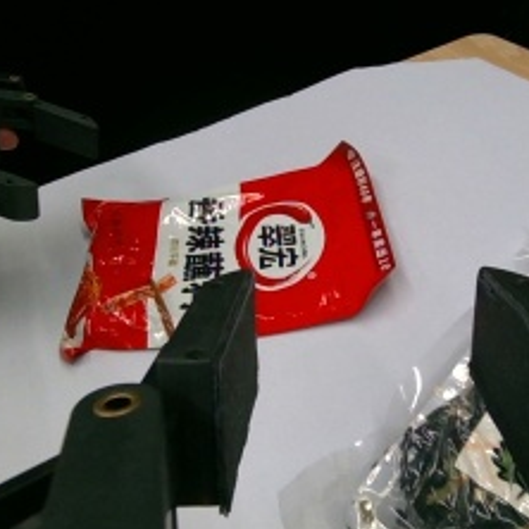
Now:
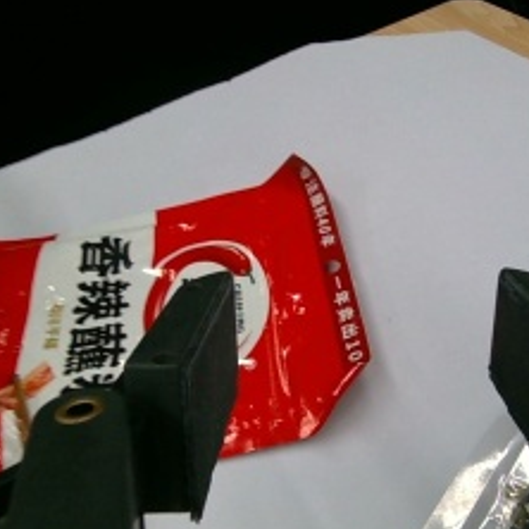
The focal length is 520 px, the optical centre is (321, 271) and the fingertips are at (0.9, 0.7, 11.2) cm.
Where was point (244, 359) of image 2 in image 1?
[307, 272]
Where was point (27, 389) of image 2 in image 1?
[160, 288]
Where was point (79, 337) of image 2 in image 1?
[192, 259]
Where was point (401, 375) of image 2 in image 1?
[417, 282]
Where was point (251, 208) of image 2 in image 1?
[310, 180]
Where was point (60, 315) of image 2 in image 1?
[177, 246]
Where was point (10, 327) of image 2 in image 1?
[145, 251]
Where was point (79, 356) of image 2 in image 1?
[193, 270]
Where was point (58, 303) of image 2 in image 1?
[175, 239]
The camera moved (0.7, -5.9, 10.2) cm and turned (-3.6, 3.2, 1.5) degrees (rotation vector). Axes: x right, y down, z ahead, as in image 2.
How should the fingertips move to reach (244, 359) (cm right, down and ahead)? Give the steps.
Match in image 1: (307, 272)
Lens distortion: small
Corrected for the turn = (307, 272) rotated by (3.6, -3.2, -1.5) degrees = (277, 240)
Disparity in y = 240 - 359 = -119 px
Pixels from centre = 240 - 271 = -31 px
Depth = (focal length × move down - pixels from centre × move ahead) / disparity = (520 × (-5.9) - (-31) × 10.2) / (-119) = (-3068 - (-316.2)) / (-119) = -2751.8 / (-119) = 23.1 cm
Right of the camera = (x - centre x) × depth / focal length = (244 - 321) × 23.1 / 520 = -3.4 cm
Down from the camera = (y - centre y) × depth / focal length = (359 - 271) × 23.1 / 520 = 3.9 cm
Offset = (right, down, depth) - fingertips = (-3.4, 3.9, 23.1) - (0.9, 0.7, 11.2) = (-4.3, 3.2, 11.9) cm
Would closing now pinch that exact spot? no
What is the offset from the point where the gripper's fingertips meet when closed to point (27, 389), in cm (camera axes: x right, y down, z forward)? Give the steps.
Match in image 1: (160, 288)
Lens distortion: small
Corrected for the turn = (160, 288) rotated by (3.6, -3.2, -1.5) degrees = (128, 260)
Disparity in y = 260 - 389 = -129 px
Pixels from centre = 260 - 271 = -11 px
Depth = (focal length × move down - pixels from centre × move ahead) / disparity = (520 × (-5.9) - (-11) × 10.2) / (-129) = (-3068 - (-112.2)) / (-129) = -2955.8 / (-129) = 22.9 cm
Right of the camera ≈ -13.1 cm
Down from the camera ≈ 5.2 cm
Offset = (right, down, depth) - fingertips = (-13.1, 5.2, 22.9) - (0.9, 0.7, 11.2) = (-14.0, 4.5, 11.7) cm
Would closing now pinch that exact spot? no
